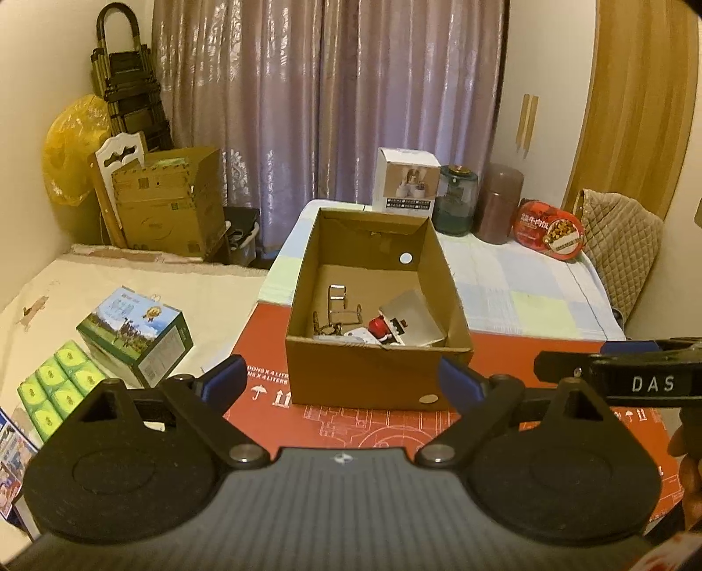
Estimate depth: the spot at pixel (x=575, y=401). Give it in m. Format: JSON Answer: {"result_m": 0.07}
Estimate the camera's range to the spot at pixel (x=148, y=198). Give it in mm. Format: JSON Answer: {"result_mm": 1088}
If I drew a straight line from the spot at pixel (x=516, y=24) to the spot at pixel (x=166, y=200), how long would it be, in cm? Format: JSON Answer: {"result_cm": 168}
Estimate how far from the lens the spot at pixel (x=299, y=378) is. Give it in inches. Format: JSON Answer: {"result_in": 15}
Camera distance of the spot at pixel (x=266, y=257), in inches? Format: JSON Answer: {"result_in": 79}
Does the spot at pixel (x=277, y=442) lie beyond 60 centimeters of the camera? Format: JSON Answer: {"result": false}
